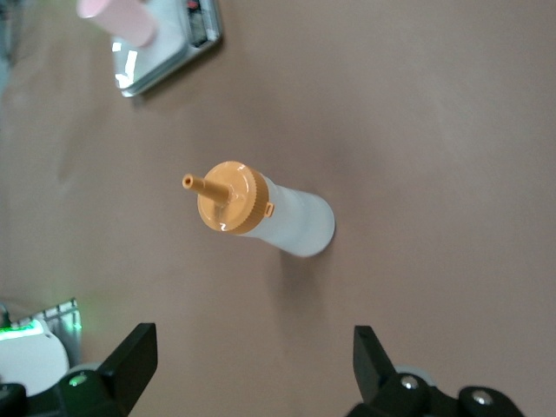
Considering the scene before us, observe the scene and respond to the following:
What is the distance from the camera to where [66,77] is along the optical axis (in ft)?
2.328

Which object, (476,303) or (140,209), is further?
(140,209)

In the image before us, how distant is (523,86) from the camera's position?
1.010 feet

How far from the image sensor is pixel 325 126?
0.398 metres

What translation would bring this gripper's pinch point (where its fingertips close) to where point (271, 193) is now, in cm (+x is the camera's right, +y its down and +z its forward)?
(0.4, -7.2, 8.7)

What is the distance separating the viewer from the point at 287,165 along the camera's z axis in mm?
410

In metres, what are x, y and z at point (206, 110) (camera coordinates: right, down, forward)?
(-0.109, -0.146, 0.495)

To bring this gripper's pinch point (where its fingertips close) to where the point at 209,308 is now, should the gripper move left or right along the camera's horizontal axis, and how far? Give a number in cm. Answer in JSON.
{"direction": "left", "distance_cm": 7.7}

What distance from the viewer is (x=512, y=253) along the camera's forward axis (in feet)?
0.938

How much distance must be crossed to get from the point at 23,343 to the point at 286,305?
43.1 centimetres

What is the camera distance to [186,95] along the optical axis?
52.2 cm

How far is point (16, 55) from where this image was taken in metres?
0.850

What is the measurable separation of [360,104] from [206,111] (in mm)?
232

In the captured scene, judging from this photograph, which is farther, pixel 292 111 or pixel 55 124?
pixel 55 124

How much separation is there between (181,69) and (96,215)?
283mm

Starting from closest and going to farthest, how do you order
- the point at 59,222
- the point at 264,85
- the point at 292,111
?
the point at 292,111
the point at 264,85
the point at 59,222

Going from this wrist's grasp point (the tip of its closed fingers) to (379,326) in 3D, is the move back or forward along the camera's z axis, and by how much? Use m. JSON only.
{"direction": "forward", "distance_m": 0.161}

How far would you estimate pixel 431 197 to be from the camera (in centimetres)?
32.6

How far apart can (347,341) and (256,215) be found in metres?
0.183

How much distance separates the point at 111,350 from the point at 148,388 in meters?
0.092

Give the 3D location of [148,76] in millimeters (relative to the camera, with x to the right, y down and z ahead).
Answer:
(-208, -211, 527)

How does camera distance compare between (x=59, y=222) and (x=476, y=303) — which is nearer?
(x=476, y=303)

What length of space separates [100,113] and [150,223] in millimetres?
275

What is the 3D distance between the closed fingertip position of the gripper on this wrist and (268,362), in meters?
0.234

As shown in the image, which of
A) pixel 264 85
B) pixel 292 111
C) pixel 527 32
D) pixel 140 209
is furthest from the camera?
pixel 140 209

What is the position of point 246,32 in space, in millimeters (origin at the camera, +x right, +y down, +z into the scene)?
(-50, -260, 490)

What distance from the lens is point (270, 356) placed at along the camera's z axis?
0.370m
